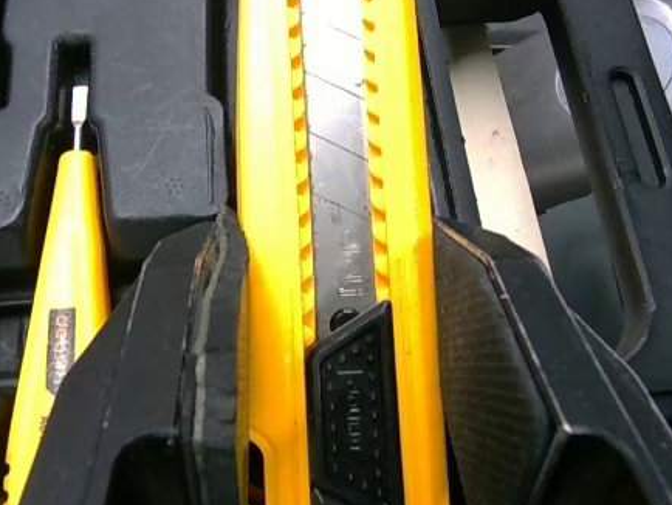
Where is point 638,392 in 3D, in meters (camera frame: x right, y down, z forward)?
(0.031, 0.014, 0.064)

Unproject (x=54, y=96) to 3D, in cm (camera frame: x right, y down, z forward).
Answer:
(-5.6, -3.1, 11.6)

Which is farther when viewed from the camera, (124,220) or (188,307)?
(124,220)

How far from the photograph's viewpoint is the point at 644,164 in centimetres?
11.6

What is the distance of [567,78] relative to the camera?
12.8 cm

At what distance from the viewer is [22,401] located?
10.0cm

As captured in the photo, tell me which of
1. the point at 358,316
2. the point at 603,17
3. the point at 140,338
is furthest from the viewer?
the point at 603,17

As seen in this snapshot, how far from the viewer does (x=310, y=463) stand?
89 mm

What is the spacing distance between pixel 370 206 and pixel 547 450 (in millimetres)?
47

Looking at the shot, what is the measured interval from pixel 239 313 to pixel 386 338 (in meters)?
0.03

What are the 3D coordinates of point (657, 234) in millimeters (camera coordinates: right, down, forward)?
(57, -3, 112)

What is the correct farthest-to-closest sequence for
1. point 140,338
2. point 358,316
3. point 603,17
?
point 603,17 → point 358,316 → point 140,338

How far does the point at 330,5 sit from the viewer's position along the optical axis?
0.334 ft

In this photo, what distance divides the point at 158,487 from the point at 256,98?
62mm

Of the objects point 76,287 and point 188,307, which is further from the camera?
point 76,287

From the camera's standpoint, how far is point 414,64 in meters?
0.10

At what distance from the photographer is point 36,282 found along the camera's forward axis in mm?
115

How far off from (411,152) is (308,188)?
0.02m

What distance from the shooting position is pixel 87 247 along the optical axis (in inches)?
4.34

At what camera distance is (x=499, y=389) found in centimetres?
6.8

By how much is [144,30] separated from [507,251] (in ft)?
0.28

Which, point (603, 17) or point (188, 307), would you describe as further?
point (603, 17)

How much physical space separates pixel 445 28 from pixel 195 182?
7.8 centimetres
